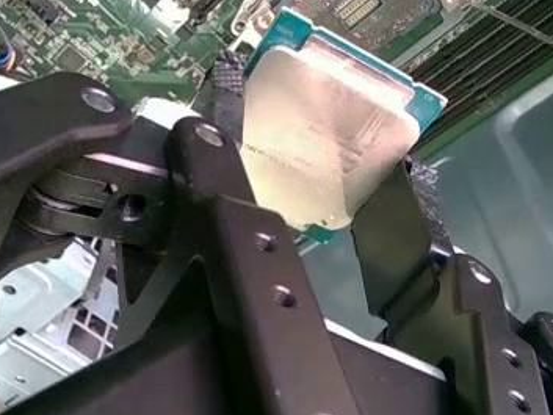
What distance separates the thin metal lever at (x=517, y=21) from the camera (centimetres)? Approx. 28.6 centimetres
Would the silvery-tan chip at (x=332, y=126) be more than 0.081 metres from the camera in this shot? Yes
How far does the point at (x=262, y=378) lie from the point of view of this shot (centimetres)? Approx. 6.7 centimetres
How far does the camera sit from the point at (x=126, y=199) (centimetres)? Approx. 10.5 centimetres
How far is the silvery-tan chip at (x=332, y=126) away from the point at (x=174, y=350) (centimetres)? Approx. 8.4 centimetres
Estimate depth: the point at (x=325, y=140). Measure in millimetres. Approx. 147 millimetres
